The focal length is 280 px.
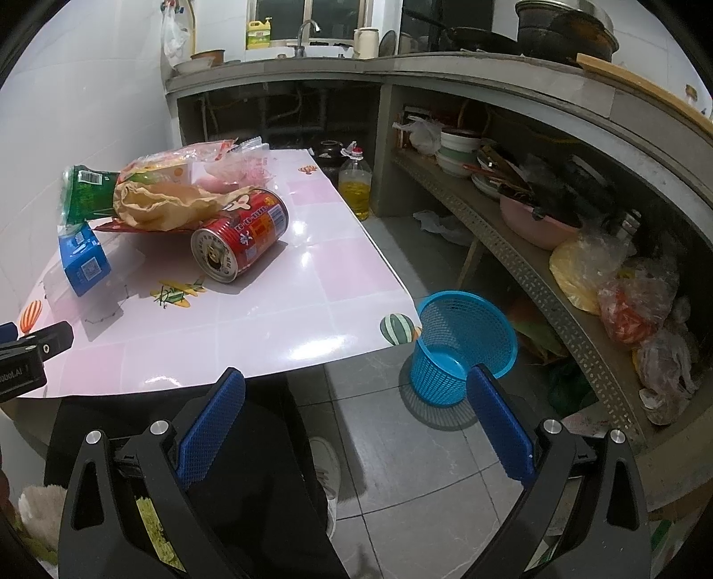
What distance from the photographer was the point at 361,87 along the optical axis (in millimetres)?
1294

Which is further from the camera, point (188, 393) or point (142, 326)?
point (142, 326)

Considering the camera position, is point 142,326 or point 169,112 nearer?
point 142,326

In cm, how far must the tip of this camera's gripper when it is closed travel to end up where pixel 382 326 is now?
10.6

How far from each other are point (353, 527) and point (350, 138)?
1814mm

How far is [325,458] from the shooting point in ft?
1.703

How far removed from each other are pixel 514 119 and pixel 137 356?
4.569 ft

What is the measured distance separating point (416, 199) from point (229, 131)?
124.9cm

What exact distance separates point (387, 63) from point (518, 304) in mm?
982

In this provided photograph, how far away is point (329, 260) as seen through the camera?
292 millimetres

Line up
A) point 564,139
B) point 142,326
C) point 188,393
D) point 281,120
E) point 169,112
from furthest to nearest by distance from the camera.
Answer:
point 281,120
point 169,112
point 564,139
point 142,326
point 188,393

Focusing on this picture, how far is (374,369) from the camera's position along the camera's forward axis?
2.438 feet

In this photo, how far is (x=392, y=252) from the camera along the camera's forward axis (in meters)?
1.140

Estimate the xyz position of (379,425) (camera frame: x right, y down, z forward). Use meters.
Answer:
(0.065, 0.326, 0.627)

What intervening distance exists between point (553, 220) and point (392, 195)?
0.890 metres

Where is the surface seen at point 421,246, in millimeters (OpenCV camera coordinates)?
(304, -216, 1187)

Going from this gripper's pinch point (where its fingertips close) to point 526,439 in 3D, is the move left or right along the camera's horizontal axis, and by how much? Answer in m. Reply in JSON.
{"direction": "right", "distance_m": 0.049}

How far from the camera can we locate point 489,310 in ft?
2.095

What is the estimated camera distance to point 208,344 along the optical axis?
0.669 feet

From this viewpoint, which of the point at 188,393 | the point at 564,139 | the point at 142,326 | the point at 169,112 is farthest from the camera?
the point at 169,112

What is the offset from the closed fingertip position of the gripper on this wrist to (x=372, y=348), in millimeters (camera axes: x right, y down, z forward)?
(14, 7, 87)

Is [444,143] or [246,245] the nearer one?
[246,245]

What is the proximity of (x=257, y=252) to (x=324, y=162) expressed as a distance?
120.2 centimetres

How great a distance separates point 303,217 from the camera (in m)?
0.358

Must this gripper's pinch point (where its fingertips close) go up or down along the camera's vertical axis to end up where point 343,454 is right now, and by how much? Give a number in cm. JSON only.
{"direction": "down", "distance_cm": 34.1}

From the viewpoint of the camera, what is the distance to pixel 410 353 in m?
0.786

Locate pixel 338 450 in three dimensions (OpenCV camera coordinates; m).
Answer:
(-0.037, 0.370, 0.574)
